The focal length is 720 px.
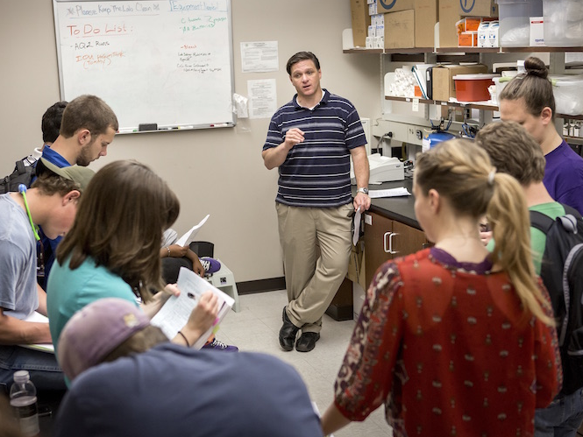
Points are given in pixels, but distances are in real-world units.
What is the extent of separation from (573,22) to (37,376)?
2.63m

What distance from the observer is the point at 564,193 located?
2510mm

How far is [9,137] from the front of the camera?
15.4 ft

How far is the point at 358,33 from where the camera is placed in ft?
17.0

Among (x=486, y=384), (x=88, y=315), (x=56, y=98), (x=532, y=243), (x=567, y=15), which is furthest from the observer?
(x=56, y=98)

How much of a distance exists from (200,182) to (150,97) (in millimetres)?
693

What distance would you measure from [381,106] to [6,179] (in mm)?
3050

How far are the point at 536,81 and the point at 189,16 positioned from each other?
292 cm

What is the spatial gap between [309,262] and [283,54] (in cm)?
165

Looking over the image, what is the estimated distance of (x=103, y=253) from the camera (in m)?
1.70

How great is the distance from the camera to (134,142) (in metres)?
4.94

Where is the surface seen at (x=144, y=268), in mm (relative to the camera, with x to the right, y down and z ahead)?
(-356, 121, 1739)

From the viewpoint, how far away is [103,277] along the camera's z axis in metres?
1.68

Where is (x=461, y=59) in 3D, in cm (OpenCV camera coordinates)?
(113, -106, 479)

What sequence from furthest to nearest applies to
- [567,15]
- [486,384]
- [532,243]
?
[567,15], [532,243], [486,384]

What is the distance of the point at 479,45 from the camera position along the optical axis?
3793mm

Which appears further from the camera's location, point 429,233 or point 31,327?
point 31,327

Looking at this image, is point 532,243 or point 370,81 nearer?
point 532,243

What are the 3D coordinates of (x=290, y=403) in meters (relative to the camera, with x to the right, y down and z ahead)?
(0.00, 0.31, 1.22)

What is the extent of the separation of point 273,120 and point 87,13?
150 cm

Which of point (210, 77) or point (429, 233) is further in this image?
point (210, 77)

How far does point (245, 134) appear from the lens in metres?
5.18

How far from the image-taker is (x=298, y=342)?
4357 mm
